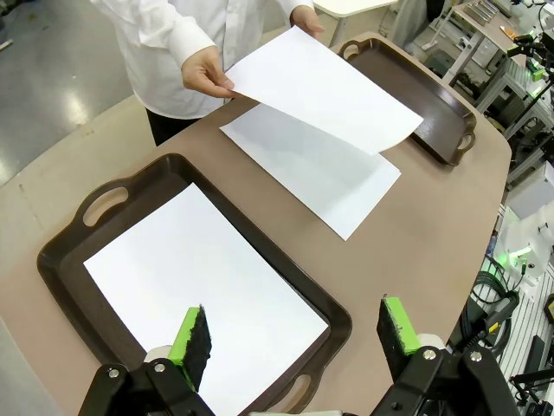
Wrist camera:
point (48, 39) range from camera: 1.757m
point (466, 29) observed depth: 3.222m
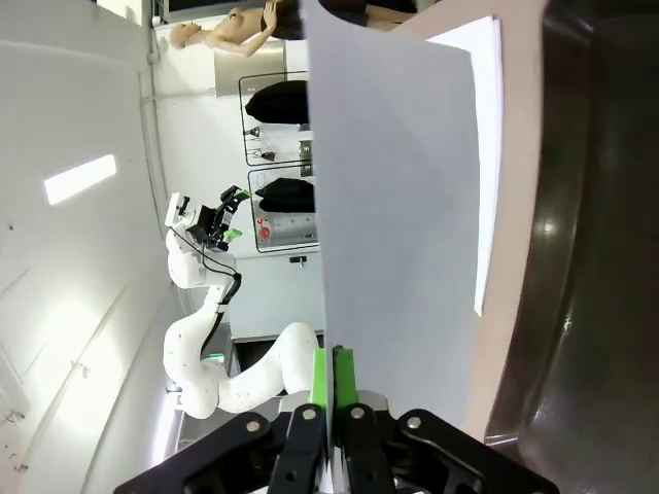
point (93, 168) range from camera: 2.536m
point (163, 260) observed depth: 3.928m
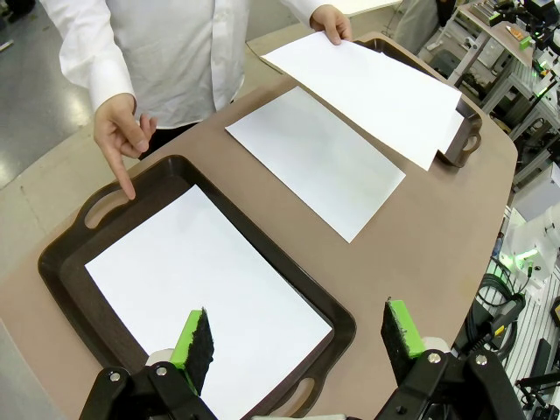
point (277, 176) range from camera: 0.530m
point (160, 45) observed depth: 0.471m
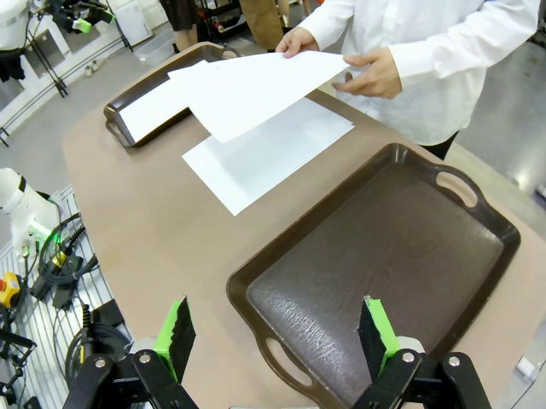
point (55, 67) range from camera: 2.951m
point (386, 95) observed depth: 0.481m
